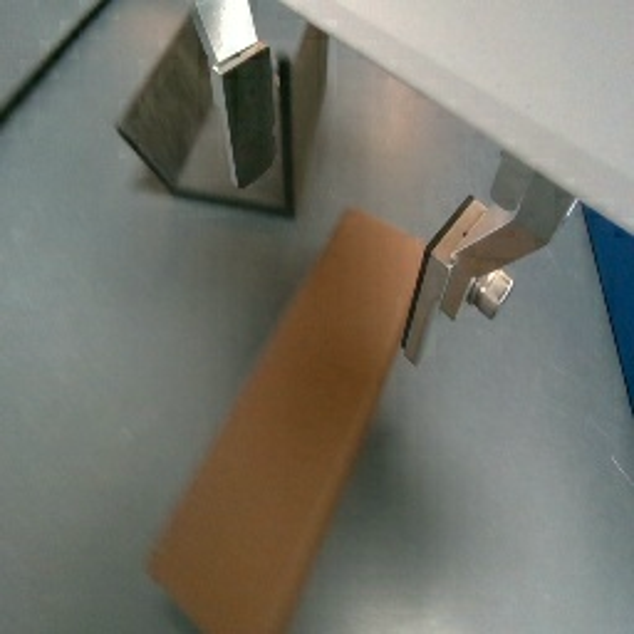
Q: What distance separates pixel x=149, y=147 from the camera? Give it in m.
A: 0.231 meters
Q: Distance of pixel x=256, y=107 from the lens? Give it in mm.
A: 149 millimeters
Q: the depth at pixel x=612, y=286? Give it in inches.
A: 8.0 inches
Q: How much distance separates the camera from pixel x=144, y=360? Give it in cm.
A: 19.2 centimeters
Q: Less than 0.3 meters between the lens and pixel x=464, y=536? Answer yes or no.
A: yes
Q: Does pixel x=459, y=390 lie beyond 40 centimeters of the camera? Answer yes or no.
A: no
